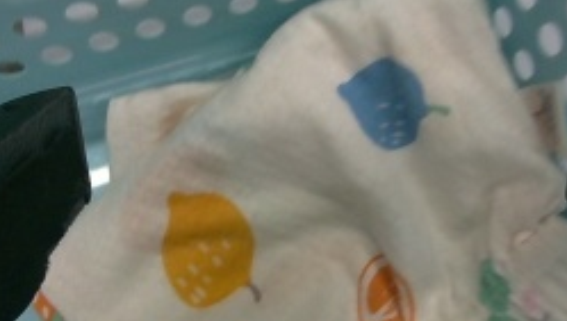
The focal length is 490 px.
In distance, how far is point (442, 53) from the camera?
0.430 ft

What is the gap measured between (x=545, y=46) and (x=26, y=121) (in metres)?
0.125

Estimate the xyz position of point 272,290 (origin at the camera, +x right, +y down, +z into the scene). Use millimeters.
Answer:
(-3, 37, 144)

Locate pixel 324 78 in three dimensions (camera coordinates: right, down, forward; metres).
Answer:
(0.012, -0.024, 0.140)

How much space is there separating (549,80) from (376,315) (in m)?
0.080

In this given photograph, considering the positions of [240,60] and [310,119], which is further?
[240,60]

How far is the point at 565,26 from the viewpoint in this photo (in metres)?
0.120

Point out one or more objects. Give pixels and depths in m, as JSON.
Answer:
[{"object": "white cloth", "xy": [347, 226], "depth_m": 0.144}]

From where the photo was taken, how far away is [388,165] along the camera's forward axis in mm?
140

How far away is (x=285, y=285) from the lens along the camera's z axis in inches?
5.68

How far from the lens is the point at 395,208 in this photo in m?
0.141

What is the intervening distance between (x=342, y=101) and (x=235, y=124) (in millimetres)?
32

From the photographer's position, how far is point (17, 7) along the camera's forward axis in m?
0.131

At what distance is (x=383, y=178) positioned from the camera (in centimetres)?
14.1

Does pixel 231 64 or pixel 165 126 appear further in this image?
pixel 231 64

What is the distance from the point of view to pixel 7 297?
67 millimetres

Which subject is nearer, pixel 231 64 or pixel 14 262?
pixel 14 262

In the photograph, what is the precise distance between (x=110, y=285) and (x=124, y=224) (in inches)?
0.71
